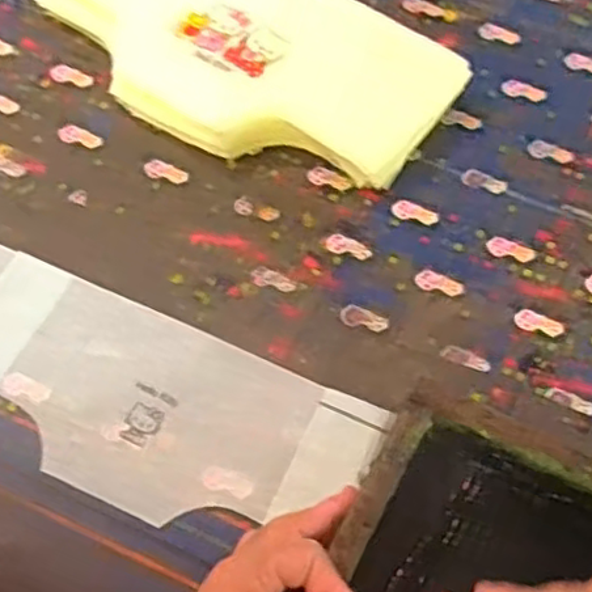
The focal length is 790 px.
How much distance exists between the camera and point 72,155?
63.7 centimetres

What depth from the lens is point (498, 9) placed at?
738 millimetres

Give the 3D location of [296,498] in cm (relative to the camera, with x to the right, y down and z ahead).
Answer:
(0.0, 13.1, 49.7)

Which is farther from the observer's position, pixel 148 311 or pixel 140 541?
pixel 148 311

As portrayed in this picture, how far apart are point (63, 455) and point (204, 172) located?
9.81 inches

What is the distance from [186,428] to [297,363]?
0.09 m

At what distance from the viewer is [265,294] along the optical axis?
577mm

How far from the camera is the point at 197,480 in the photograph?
1.653 feet

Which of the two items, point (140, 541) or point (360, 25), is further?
point (360, 25)

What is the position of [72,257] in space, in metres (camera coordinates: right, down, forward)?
(-0.166, -0.027, 0.588)

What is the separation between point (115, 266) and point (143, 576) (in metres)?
0.23

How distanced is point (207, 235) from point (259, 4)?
207 millimetres

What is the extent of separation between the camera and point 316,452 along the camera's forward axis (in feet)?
1.69

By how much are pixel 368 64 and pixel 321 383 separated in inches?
10.36

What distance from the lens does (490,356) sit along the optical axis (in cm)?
55.9

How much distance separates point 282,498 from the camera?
1.627 feet

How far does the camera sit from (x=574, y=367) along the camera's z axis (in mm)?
559

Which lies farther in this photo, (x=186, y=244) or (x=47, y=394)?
(x=186, y=244)

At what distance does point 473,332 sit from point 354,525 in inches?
7.23

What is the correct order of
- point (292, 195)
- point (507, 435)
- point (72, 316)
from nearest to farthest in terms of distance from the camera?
point (507, 435) < point (72, 316) < point (292, 195)

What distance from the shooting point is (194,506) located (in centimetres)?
49.5

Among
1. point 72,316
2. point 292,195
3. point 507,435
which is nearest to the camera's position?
point 507,435

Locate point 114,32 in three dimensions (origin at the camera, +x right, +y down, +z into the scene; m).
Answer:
(-0.151, -0.215, 0.685)
